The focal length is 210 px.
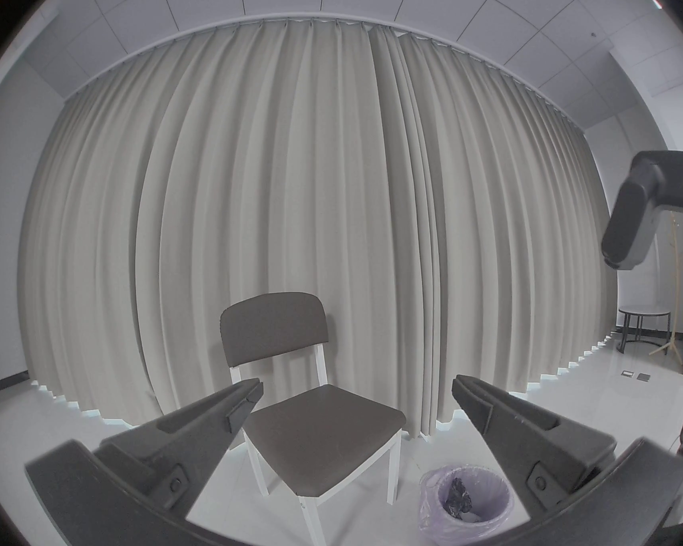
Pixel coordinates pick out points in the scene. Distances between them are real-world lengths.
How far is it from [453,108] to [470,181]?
0.569 meters

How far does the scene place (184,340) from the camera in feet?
2.591

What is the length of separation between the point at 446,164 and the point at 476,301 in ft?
2.548

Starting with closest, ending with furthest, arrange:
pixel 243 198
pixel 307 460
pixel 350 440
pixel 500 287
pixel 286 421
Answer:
pixel 307 460 → pixel 350 440 → pixel 286 421 → pixel 243 198 → pixel 500 287

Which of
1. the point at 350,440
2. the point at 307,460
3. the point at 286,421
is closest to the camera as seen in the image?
the point at 307,460

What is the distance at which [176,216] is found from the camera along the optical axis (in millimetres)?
798

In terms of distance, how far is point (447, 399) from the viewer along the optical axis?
0.919 metres

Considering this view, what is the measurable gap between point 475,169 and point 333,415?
1.389 metres

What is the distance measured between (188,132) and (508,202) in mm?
1872

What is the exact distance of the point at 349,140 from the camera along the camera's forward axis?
916 mm

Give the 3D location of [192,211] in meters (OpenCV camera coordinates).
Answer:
(-0.724, -0.301, 0.859)

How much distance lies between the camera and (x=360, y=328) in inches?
34.93

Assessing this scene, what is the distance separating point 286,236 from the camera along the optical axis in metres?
0.841

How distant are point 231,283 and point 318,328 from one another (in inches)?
17.26

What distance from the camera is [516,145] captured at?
1.102 metres

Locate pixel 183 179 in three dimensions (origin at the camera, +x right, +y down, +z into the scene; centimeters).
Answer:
(-77.5, -45.7, 81.4)

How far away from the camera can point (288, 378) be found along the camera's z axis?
0.814m

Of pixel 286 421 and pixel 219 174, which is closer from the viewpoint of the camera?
pixel 286 421

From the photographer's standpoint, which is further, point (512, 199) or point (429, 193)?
point (512, 199)

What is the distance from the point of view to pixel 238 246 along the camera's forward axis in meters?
0.805

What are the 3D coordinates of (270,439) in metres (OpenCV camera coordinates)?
(-0.187, 0.422, 0.421)

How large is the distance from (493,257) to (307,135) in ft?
3.824

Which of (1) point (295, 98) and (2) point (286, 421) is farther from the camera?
(1) point (295, 98)
